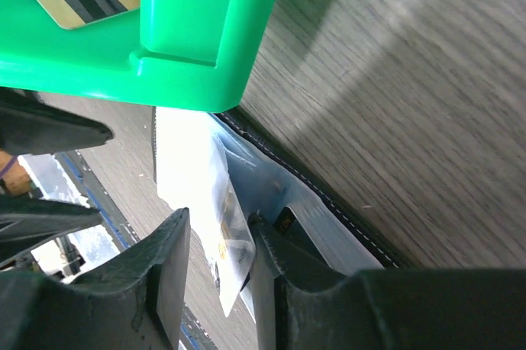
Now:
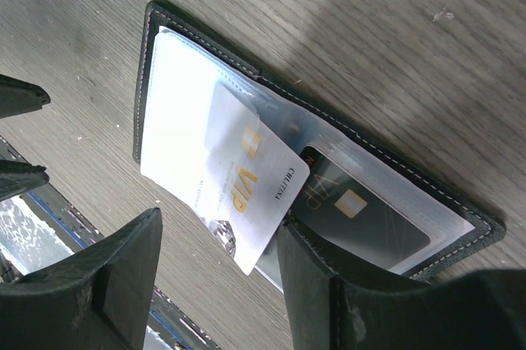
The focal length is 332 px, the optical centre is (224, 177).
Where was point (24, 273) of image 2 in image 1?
[84, 258]
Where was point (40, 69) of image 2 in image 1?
[113, 109]
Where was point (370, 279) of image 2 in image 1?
on the gripper
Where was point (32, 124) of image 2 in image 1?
[102, 149]
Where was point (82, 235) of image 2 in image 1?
hidden
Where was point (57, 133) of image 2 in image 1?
[122, 163]
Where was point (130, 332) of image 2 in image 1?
on the gripper
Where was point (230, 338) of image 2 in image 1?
out of view
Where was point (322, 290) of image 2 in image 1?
on the gripper
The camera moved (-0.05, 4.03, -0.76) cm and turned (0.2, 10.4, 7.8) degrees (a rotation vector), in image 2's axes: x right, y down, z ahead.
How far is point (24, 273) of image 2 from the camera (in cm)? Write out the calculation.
In image 1: (84, 258)
Lens distortion: small
With the camera's turn undone = (84, 258) rotated by (-0.2, -10.4, -7.8) degrees = (21, 292)
Parallax in y = 292 - 273 = 19 px
Pixels from centre = 292 - 177 = 115 px
Depth = (focal length * move down - pixels from centre * move ahead) / parallax = (332 * 4.03 - 115 * (-0.76)) / 19 = (1337.96 - (-87.4)) / 19 = 1425.36 / 19 = 75.0 cm
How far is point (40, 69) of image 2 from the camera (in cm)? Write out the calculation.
In image 1: (113, 109)
Lens distortion: small
With the camera's turn undone = (113, 109) rotated by (-0.2, -10.4, -7.8) degrees = (32, 126)
Parallax in y = 126 - 69 = 57 px
Pixels from centre = 126 - 177 = -51 px
Depth = (focal length * move down - pixels from centre * move ahead) / parallax = (332 * 4.03 - (-51) * (-0.76)) / 57 = (1337.96 - 38.76) / 57 = 1299.2 / 57 = 22.8 cm
